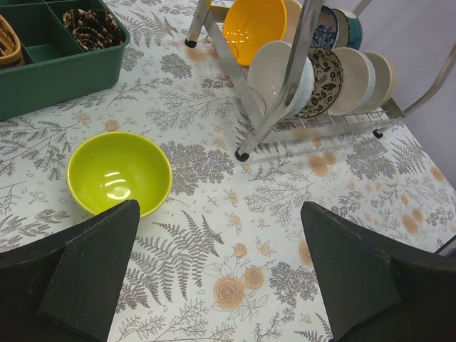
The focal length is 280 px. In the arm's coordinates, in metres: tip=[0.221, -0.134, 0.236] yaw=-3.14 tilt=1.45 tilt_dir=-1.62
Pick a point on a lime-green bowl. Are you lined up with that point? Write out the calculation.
Lime-green bowl: pixel (116, 167)
Where the gripper would land, going straight down: (149, 282)
Gap right in the image ≈ -0.064 m
Gap up in the image ≈ 0.127 m
Image right, in the arm's axes = (cos(yaw), sin(yaw)) = (cos(-3.14), sin(-3.14)) = (-1.000, -0.002)
Image up, in the arm's axes = (-sin(yaw), cos(yaw)) = (0.002, -1.000)
Move = gap right × image right + gap up × image up = -0.064 × (-1.000, -0.002) + 0.127 × (0.002, -1.000) = (0.064, -0.127) m
Goal = tip + move = (0.221, -0.134) + (0.064, -0.127) = (0.285, -0.261) m
Length of the move = √(0.064² + (-0.127)²) = 0.142 m
Lined up (within 0.02 m)? 0.142 ≥ 0.02, so no
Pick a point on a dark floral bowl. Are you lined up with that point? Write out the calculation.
Dark floral bowl: pixel (328, 71)
Where the gripper would land, going straight down: (149, 282)
Gap right in the image ≈ 0.206 m
Gap up in the image ≈ 0.302 m
Image right, in the arm's axes = (cos(yaw), sin(yaw)) = (cos(-3.14), sin(-3.14)) = (-1.000, -0.002)
Image up, in the arm's axes = (-sin(yaw), cos(yaw)) = (0.002, -1.000)
Move = gap right × image right + gap up × image up = 0.206 × (-1.000, -0.002) + 0.302 × (0.002, -1.000) = (-0.205, -0.302) m
Goal = tip + move = (0.221, -0.134) + (-0.205, -0.302) = (0.016, -0.436) m
Length of the move = √((-0.205)² + (-0.302)²) = 0.365 m
Lined up (within 0.02 m)? 0.365 ≥ 0.02, so no
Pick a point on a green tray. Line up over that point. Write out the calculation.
Green tray: pixel (60, 73)
Where the gripper would land, going straight down: (149, 282)
Gap right in the image ≈ -0.150 m
Gap up in the image ≈ 0.214 m
Image right, in the arm's axes = (cos(yaw), sin(yaw)) = (cos(-3.14), sin(-3.14)) = (-1.000, -0.002)
Image up, in the arm's axes = (-sin(yaw), cos(yaw)) = (0.002, -1.000)
Move = gap right × image right + gap up × image up = -0.150 × (-1.000, -0.002) + 0.214 × (0.002, -1.000) = (0.150, -0.214) m
Goal = tip + move = (0.221, -0.134) + (0.150, -0.214) = (0.371, -0.348) m
Length of the move = √(0.150² + (-0.214)²) = 0.261 m
Lined up to begin with (within 0.02 m)? 0.261 ≥ 0.02, so no
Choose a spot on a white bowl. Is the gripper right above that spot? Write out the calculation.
White bowl: pixel (358, 85)
Where the gripper would land, going straight down: (149, 282)
Gap right in the image ≈ 0.280 m
Gap up in the image ≈ 0.314 m
Image right, in the arm's axes = (cos(yaw), sin(yaw)) = (cos(-3.14), sin(-3.14)) = (-1.000, -0.002)
Image up, in the arm's axes = (-sin(yaw), cos(yaw)) = (0.002, -1.000)
Move = gap right × image right + gap up × image up = 0.280 × (-1.000, -0.002) + 0.314 × (0.002, -1.000) = (-0.279, -0.315) m
Goal = tip + move = (0.221, -0.134) + (-0.279, -0.315) = (-0.058, -0.449) m
Length of the move = √((-0.279)² + (-0.315)²) = 0.421 m
Lined up (within 0.02 m)? 0.421 ≥ 0.02, so no
